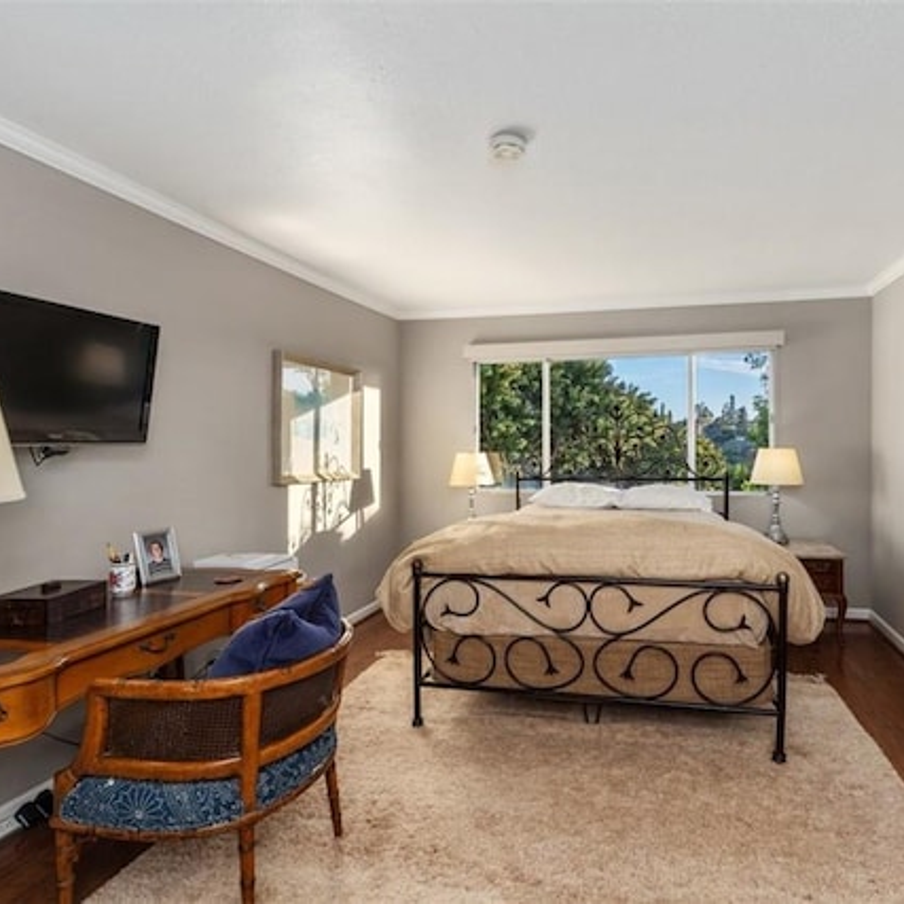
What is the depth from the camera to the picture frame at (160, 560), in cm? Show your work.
Opposite edges: (150, 529), (161, 583)
True size parallel to the image plane ≈ 23.9 cm
Apparent size = √((161 − 150)² + (583 − 529)²) = 55 px
Focal length ≈ 610 px
Depth = focal length × true size ÷ apparent size = 610 × 23.9 ÷ 55 = 265.1 cm
